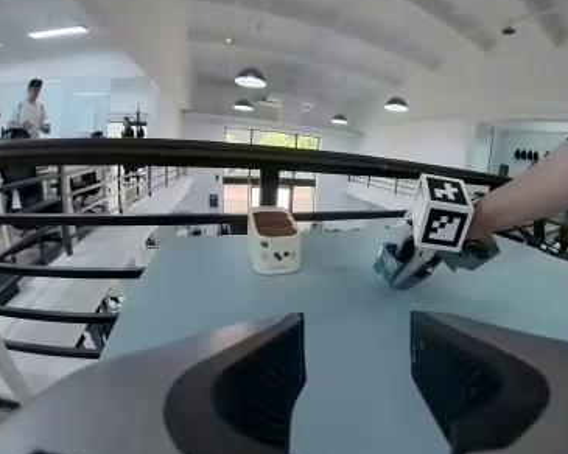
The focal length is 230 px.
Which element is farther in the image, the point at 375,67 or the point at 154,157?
the point at 375,67

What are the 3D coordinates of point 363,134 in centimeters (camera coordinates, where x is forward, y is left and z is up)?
(672.2, -239.1, 293.6)

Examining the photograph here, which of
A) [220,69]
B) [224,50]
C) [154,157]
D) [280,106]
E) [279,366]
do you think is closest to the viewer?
[279,366]

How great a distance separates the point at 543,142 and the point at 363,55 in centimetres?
461.9

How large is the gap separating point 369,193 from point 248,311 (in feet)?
23.49

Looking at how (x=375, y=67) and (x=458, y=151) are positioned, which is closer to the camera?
(x=458, y=151)

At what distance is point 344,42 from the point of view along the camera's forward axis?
159.47 inches

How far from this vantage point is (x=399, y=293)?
0.42 m

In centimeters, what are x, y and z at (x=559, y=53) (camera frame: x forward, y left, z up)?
(149.5, -441.2, 296.6)

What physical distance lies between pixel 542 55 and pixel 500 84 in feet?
3.36

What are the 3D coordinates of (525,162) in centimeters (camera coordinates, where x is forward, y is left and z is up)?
(320.0, -512.0, 133.4)

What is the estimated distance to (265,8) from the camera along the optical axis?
3368mm

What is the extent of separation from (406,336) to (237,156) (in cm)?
62.5

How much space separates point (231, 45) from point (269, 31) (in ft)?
3.27

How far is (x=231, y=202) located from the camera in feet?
23.74

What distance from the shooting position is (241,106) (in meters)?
6.19

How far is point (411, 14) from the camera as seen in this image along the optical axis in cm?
276.9

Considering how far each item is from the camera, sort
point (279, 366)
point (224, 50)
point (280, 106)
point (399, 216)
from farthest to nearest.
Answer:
point (280, 106) > point (224, 50) > point (399, 216) > point (279, 366)

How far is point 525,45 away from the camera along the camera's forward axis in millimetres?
2010

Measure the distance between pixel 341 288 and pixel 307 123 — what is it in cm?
726.0

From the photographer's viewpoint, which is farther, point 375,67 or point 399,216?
point 375,67

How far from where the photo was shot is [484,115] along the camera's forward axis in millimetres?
3227

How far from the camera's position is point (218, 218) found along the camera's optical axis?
79.1 cm
